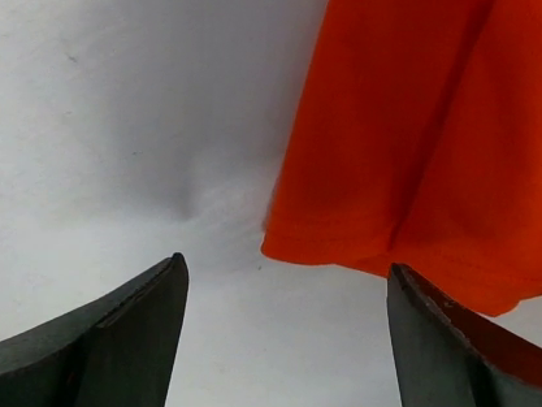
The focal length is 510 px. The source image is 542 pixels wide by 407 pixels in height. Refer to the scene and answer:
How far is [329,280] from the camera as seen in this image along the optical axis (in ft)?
0.619

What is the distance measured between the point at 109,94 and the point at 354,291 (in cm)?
11.1

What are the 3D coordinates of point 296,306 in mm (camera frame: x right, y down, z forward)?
(10, 39, 195)

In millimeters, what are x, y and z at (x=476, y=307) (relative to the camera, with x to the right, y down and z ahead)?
(73, 37, 174)

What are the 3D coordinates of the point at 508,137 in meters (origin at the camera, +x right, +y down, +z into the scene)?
(0.064, -0.018, 0.133)

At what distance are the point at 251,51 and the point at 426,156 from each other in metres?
0.061

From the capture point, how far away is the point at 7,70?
0.137 meters

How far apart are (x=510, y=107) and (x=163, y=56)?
92 mm

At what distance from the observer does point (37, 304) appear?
7.25 inches

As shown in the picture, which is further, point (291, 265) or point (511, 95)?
point (291, 265)

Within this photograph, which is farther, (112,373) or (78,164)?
(78,164)

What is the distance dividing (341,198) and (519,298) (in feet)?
0.241

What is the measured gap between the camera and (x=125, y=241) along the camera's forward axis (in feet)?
0.561

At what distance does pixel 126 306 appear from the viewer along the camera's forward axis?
0.347 feet

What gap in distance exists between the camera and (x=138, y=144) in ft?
0.497

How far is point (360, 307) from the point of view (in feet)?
0.650

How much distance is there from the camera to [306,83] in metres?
0.140

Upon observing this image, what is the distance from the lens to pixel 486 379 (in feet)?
0.222

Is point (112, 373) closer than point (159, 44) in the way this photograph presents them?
Yes

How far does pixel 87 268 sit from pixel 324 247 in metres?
0.081

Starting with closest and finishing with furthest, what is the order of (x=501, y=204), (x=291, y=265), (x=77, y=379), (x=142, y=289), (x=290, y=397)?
(x=77, y=379) → (x=142, y=289) → (x=501, y=204) → (x=291, y=265) → (x=290, y=397)

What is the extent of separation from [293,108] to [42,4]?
0.069 m

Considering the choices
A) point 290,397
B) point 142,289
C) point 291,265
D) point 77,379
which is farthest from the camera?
point 290,397
